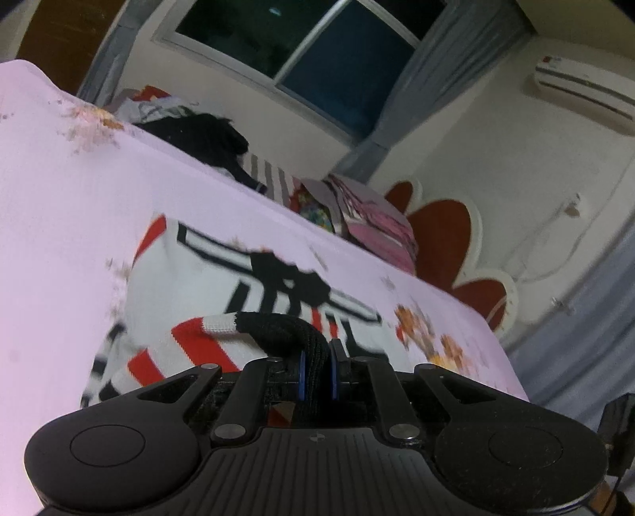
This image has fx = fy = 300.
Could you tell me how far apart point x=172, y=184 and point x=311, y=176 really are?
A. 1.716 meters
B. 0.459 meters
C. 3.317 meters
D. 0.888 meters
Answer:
A. 1.716 meters
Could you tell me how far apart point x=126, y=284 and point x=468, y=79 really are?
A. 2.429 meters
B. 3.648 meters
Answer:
A. 2.429 meters
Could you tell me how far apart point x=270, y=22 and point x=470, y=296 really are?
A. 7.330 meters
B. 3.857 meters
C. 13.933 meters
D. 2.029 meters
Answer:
D. 2.029 meters
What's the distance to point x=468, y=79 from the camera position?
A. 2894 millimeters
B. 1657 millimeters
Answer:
B. 1657 millimeters
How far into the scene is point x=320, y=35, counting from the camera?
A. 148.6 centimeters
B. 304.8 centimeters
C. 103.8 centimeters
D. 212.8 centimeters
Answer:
A. 148.6 centimeters
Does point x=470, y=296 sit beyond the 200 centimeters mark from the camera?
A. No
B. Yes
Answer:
A. No
